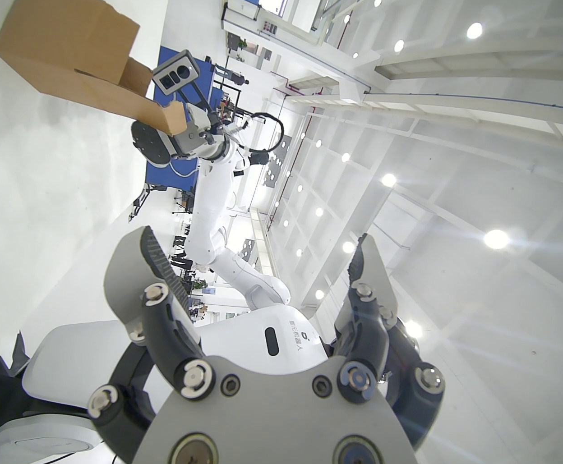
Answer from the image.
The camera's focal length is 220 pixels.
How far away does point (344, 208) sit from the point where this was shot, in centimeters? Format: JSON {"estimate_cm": 624.6}
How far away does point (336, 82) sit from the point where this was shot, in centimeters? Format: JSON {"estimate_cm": 667.0}
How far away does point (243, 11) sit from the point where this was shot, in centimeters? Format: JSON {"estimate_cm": 494.5}
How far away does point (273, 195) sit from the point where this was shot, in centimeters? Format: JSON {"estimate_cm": 900.9}
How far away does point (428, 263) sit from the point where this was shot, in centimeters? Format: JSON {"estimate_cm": 404.7}
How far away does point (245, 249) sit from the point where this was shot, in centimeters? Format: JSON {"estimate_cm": 854.3}
